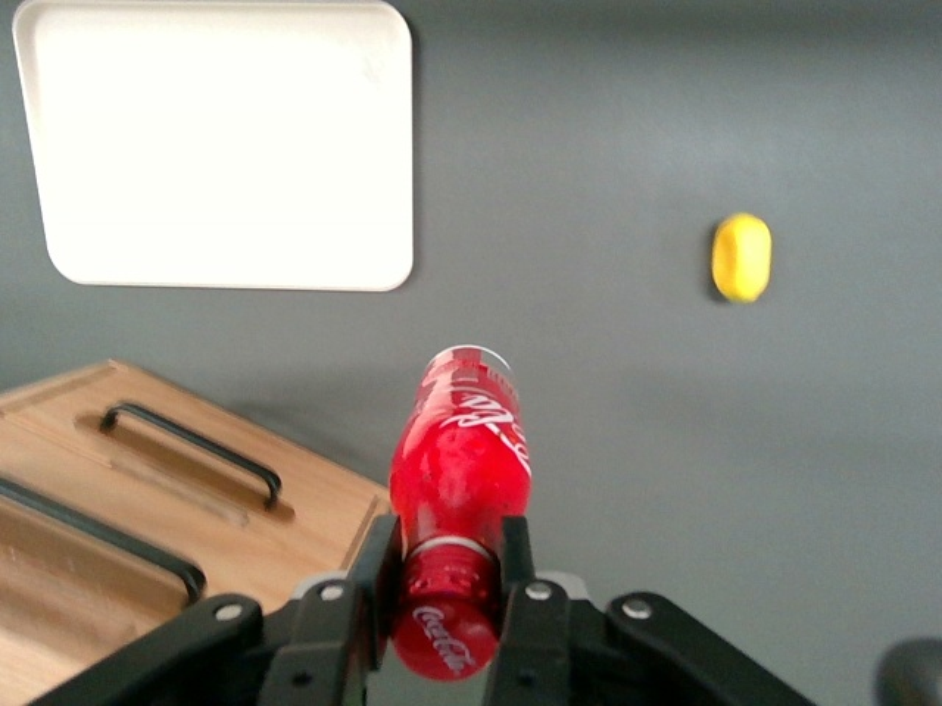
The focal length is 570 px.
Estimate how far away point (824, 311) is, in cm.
58.5
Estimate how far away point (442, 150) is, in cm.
55.8
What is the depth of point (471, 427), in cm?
19.7
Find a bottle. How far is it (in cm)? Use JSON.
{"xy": [459, 474], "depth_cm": 17.7}
